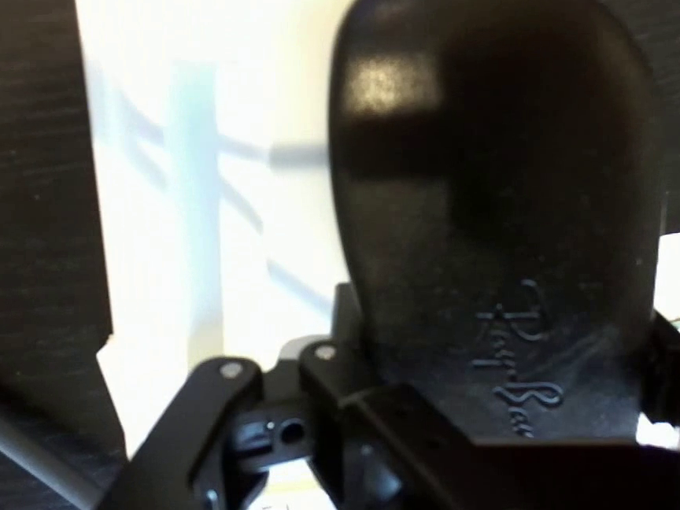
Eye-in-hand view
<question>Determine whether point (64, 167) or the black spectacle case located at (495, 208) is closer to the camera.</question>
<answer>The black spectacle case located at (495, 208)</answer>
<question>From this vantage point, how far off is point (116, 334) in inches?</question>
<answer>About 7.3 inches</answer>
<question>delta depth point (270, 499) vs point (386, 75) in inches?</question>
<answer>About 4.3 inches</answer>
